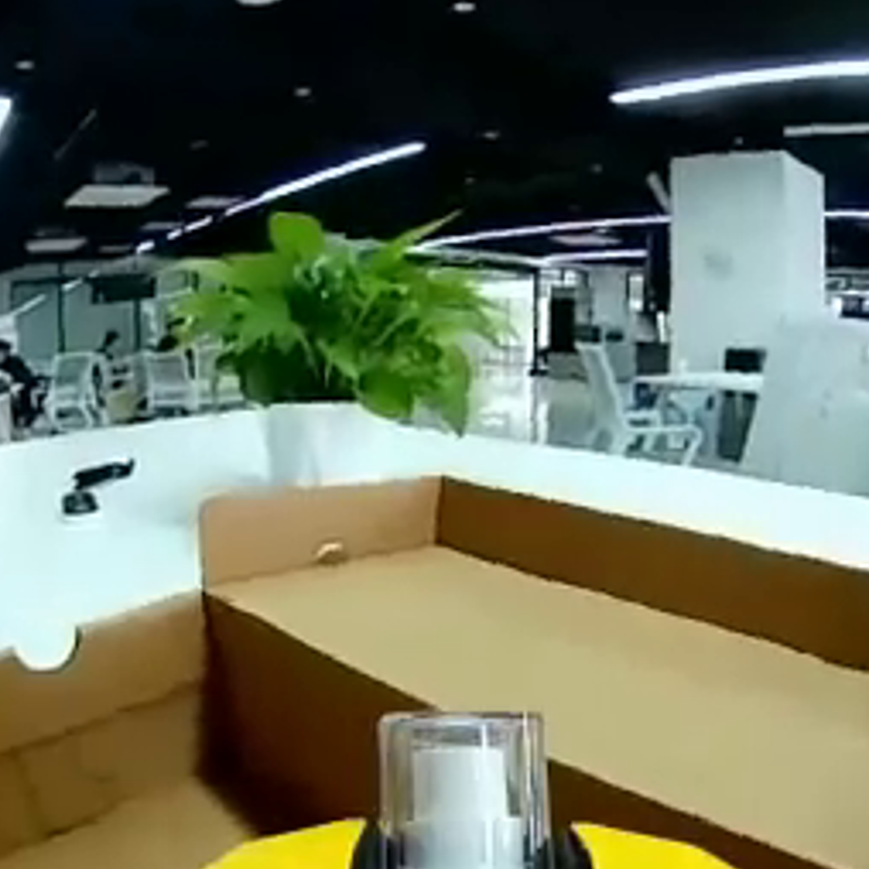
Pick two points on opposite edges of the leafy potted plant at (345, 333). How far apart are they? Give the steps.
True span ≈ 25.9 cm
Edges: (244, 394), (453, 270)
Span in pixels = √((453 - 244)² + (394 - 270)²) = 243 px
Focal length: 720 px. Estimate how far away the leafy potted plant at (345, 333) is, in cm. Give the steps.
Depth = focal length · true span / span in pixels = 720 · 25.9 / 243 = 76.7 cm
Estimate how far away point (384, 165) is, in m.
4.954
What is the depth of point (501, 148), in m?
4.776
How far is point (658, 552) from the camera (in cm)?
32.0
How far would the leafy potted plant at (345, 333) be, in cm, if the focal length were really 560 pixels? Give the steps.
Depth = focal length · true span / span in pixels = 560 · 25.9 / 243 = 59.7 cm
